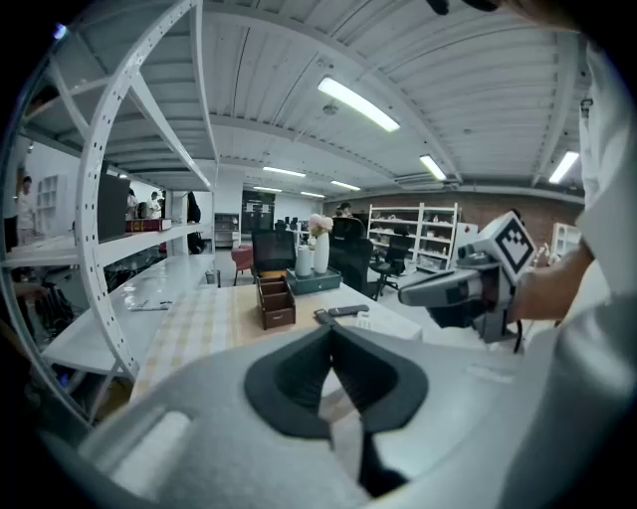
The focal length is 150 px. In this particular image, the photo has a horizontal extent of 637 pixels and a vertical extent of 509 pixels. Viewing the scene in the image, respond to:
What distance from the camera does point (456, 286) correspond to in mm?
141

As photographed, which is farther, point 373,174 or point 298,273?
point 373,174

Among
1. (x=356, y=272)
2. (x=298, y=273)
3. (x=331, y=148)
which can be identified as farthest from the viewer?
(x=331, y=148)

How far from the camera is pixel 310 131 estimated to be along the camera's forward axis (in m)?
2.449

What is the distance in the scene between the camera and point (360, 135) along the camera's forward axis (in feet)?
7.971

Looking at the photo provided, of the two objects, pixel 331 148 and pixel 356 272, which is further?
pixel 331 148

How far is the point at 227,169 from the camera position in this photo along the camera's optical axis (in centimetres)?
407.1

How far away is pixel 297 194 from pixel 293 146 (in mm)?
2375

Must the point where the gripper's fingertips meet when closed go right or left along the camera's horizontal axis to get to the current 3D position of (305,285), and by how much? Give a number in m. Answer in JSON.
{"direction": "left", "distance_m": 0.100}

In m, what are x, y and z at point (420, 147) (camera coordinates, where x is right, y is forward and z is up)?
(1.907, 2.370, 2.114)

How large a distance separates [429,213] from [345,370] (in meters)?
4.851

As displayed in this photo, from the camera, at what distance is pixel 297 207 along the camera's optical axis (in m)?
5.405

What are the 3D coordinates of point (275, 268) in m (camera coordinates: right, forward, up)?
(-0.540, 1.546, -0.181)

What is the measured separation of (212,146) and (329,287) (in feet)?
5.898

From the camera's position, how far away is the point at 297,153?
11.015 feet

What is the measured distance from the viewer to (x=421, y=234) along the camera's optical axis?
12.804 ft

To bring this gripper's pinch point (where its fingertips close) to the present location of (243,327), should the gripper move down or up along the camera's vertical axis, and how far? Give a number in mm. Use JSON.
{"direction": "down", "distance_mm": 178}

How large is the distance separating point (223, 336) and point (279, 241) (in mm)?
1380

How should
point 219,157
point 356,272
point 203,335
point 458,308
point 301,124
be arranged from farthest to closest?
point 219,157 > point 301,124 > point 356,272 > point 203,335 > point 458,308

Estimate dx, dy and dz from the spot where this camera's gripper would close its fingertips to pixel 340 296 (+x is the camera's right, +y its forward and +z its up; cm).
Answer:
(6.0, 55.5, -15.1)

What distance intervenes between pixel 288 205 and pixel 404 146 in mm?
4087

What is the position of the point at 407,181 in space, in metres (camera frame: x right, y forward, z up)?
(2.445, 3.941, 2.122)

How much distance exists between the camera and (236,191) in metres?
4.387

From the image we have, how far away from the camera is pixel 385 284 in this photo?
8.630 feet

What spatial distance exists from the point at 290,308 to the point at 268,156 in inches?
172.78

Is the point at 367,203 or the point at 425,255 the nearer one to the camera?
the point at 425,255

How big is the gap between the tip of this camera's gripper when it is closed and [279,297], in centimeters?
39.4
